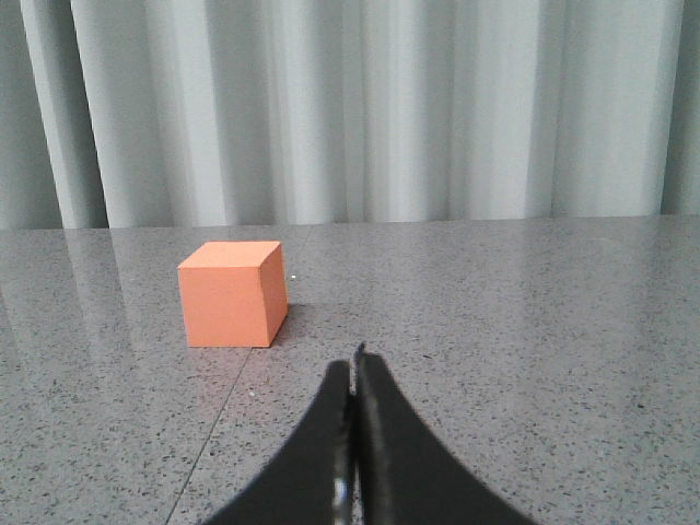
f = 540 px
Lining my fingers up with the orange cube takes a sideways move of 87 millimetres left.
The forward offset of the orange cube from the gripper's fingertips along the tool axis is 246 millimetres.
